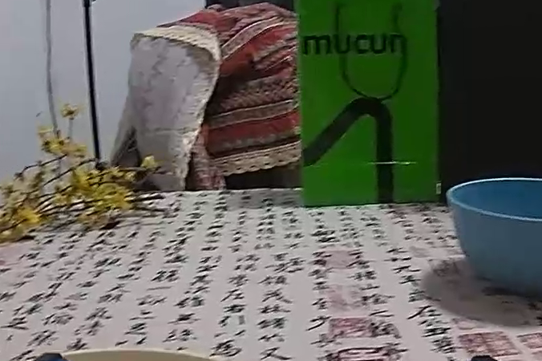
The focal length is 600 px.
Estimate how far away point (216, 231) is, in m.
0.67
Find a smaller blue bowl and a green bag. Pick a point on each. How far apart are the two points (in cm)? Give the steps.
Smaller blue bowl: pixel (531, 235), depth ≈ 39.3 cm
Green bag: pixel (367, 43), depth ≈ 70.4 cm
Gap in the image plane ≈ 23.6 cm
Depth gap = 70.4 - 39.3 = 31.1 cm
Total distance = √(gap in the image plane² + depth gap²) = √(23.6² + 31.1²) = 39.0 cm
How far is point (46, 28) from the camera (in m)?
2.09
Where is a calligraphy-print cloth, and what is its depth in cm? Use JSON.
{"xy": [357, 307], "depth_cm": 44.5}
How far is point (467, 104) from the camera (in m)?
0.69
